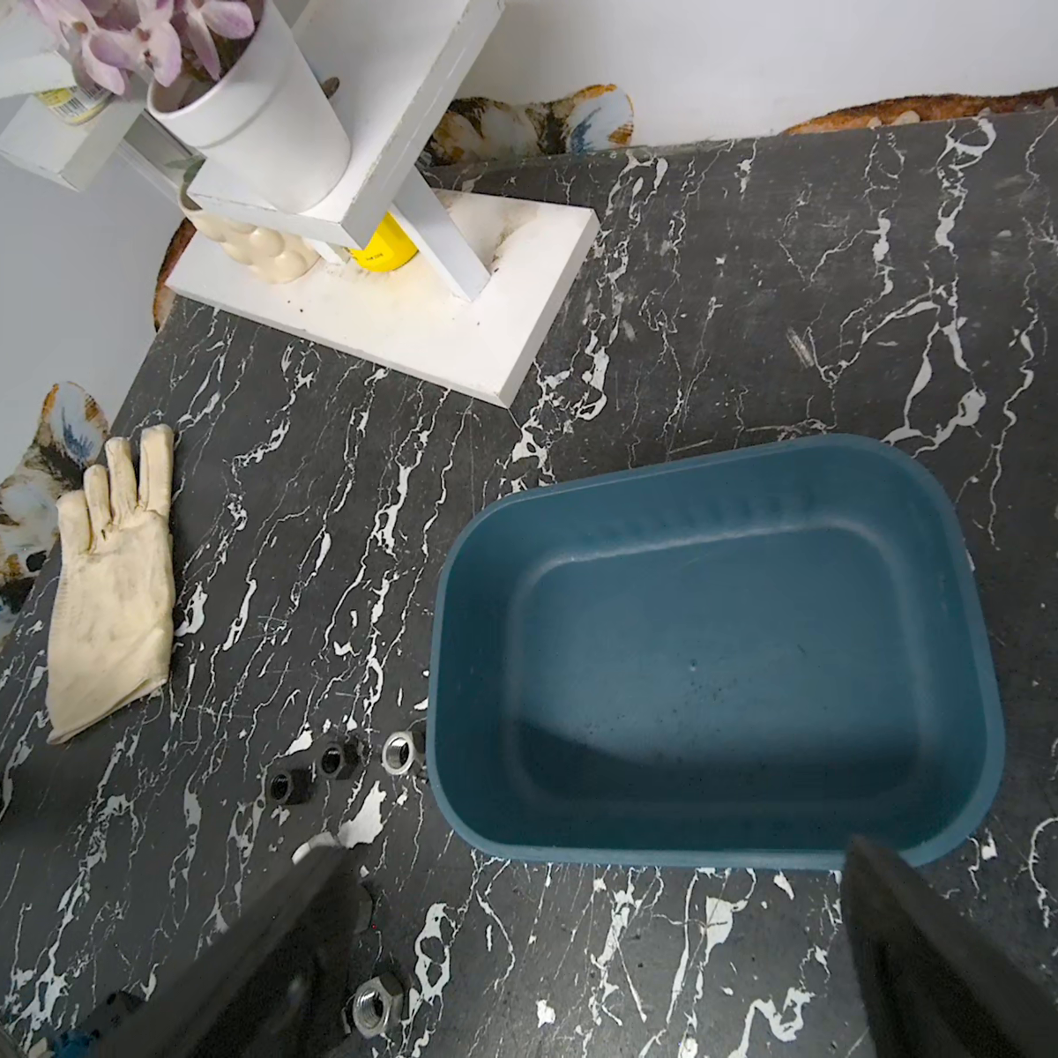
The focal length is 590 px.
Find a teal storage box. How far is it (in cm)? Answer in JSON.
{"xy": [694, 659], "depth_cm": 31.8}
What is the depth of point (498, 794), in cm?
31.0
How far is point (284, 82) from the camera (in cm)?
25.2
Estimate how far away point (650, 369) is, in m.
0.390
